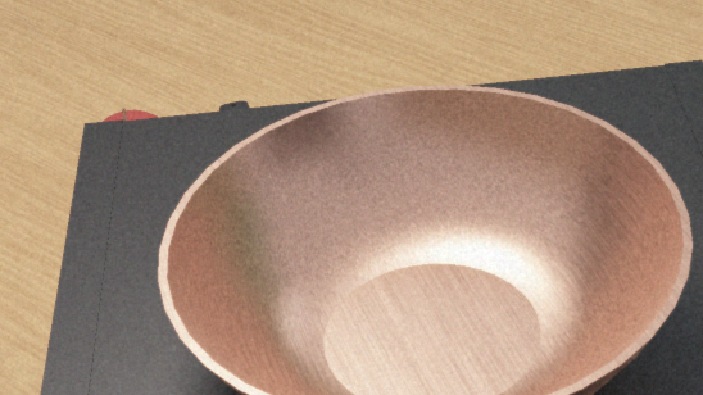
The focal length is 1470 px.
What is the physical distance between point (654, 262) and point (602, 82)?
173 millimetres

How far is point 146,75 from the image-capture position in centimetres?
122.1

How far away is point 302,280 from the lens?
22.17 inches

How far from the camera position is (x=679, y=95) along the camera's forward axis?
65.3 cm

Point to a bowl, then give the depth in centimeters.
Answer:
[425, 263], 57.3 centimeters

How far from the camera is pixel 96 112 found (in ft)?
3.88

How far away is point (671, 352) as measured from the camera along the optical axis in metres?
0.53

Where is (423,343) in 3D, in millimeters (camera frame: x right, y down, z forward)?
(27, 53, 538)

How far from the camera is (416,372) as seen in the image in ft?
1.73

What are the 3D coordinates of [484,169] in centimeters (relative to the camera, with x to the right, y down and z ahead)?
(5.3, -1.1, 58.1)

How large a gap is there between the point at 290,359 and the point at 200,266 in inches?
1.84

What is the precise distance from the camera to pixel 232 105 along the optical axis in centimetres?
117.0

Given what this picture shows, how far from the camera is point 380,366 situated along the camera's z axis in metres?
0.53
